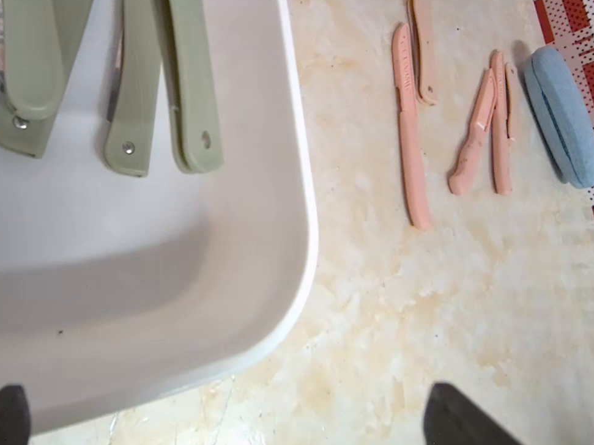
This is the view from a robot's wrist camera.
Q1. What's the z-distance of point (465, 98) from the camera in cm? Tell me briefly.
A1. The range from the camera to point (465, 98) is 42.9 cm.

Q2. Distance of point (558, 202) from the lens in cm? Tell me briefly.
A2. The camera is separated from point (558, 202) by 54.1 cm.

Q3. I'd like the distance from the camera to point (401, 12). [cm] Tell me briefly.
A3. From the viewpoint of this photo, point (401, 12) is 37.7 cm away.

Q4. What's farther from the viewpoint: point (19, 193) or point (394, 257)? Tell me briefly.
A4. When point (19, 193) and point (394, 257) are compared by camera distance, the farther is point (394, 257).

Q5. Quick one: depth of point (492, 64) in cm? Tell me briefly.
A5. From the viewpoint of this photo, point (492, 64) is 47.6 cm away.

